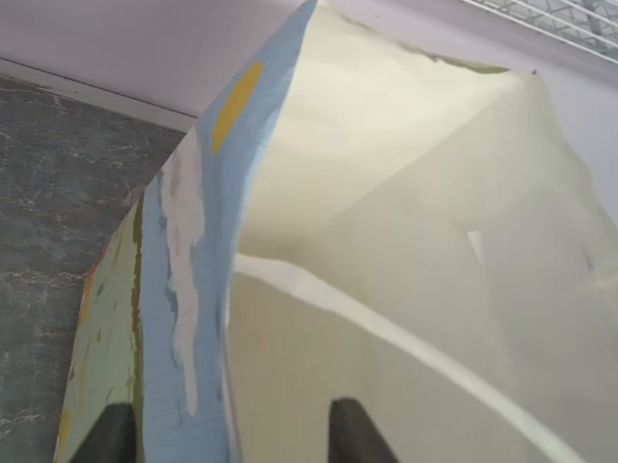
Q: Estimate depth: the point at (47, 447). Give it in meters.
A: 0.292 m
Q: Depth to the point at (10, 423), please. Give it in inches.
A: 11.3 in
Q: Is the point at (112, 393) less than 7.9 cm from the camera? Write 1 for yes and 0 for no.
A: 0
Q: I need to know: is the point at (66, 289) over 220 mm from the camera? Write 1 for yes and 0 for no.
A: 1
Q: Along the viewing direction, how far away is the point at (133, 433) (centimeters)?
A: 9.5 cm
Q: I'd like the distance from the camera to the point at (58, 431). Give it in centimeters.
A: 29.7 cm
